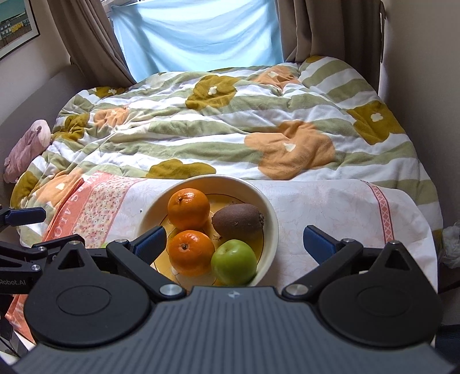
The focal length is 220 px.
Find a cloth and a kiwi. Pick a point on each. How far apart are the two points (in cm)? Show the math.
Cloth: at (160, 35), depth ≈ 120.2 cm
Kiwi: at (237, 221), depth ≈ 25.9 cm
Gap in the image plane ≈ 117.0 cm
Depth gap = 120.2 - 25.9 = 94.3 cm
Total distance = √(gap in the image plane² + depth gap²) = √(117.0² + 94.3²) = 150.3 cm
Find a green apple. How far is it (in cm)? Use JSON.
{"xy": [233, 261], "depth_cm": 21.3}
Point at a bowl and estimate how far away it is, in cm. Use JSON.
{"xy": [233, 187], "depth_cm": 31.9}
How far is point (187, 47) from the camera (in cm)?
125.9
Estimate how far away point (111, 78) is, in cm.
130.4
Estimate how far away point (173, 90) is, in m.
1.03
